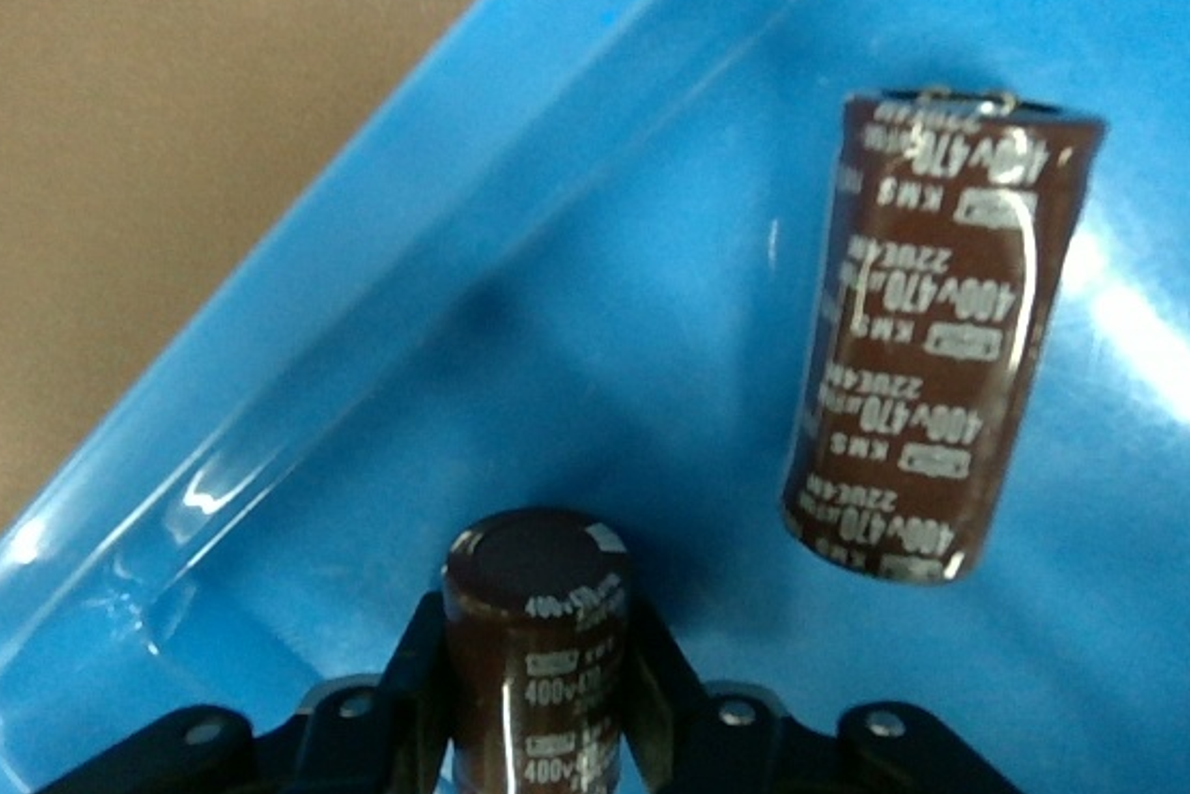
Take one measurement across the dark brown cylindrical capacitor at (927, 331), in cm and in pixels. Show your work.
Physical size: about 2.6 cm
Opposite edges: (820, 302), (1036, 362)
Apparent size = sqrt((1036 - 820)^2 + (362 - 302)^2) = 224 px
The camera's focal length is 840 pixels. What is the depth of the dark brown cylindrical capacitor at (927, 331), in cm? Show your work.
Distance = focal length * physical size / apparent size = 840 * 2.6 / 224 = 9.8 cm
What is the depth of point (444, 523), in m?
0.15
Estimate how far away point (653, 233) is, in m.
0.12
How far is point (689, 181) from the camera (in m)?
0.12
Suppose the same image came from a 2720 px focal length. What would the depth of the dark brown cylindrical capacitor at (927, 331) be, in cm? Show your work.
Distance = focal length * physical size / apparent size = 2720 * 2.6 / 224 = 31.6 cm
